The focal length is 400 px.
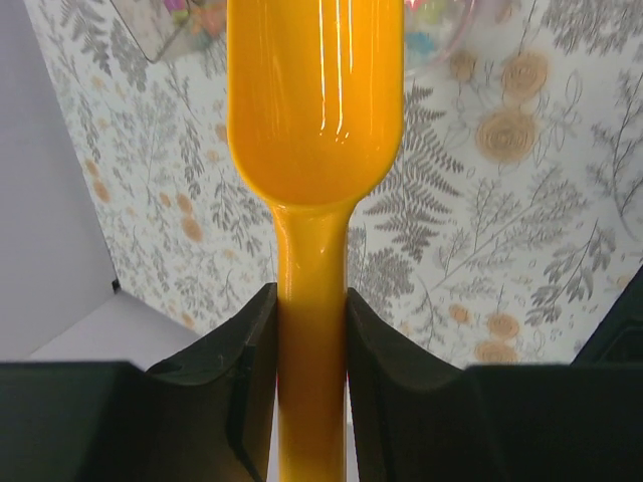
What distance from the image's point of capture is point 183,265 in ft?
2.002

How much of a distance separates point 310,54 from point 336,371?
100mm

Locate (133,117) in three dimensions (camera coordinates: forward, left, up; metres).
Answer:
(0.490, 0.226, 0.159)

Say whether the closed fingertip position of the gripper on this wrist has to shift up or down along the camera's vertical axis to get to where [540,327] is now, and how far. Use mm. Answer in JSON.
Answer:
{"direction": "down", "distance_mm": 54}

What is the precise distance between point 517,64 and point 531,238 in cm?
12.9

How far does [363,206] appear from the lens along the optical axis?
0.374m

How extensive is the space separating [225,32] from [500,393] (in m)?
0.396

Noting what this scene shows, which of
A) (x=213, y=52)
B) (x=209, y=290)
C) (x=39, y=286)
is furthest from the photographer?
(x=39, y=286)

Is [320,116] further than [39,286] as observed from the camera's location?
No

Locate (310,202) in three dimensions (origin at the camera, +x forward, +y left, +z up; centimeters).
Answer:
(12.2, 0.1, 1.3)

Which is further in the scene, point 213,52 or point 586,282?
point 213,52

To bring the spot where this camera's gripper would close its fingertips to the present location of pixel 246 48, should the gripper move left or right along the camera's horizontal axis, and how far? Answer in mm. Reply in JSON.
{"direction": "left", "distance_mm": 20}

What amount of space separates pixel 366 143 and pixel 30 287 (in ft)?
2.441

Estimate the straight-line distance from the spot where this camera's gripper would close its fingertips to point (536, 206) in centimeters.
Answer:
22.3

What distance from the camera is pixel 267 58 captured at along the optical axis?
124 mm

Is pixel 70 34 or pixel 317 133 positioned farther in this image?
pixel 70 34

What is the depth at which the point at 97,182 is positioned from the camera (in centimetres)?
62.2

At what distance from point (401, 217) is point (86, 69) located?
1.429 feet

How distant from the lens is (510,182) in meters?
0.292

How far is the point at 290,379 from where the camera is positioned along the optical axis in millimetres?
124

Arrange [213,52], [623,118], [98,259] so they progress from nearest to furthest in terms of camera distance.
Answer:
[623,118] → [213,52] → [98,259]

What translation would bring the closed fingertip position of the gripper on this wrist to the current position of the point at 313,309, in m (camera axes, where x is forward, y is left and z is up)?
(-0.027, -0.001, -0.002)

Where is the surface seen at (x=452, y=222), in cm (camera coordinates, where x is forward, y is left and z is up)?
(33.4, -11.8, 1.9)

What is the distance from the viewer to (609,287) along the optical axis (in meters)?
0.292

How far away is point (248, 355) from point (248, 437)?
1.5cm

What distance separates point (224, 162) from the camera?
1.453 feet

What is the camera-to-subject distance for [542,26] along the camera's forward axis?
0.236 m
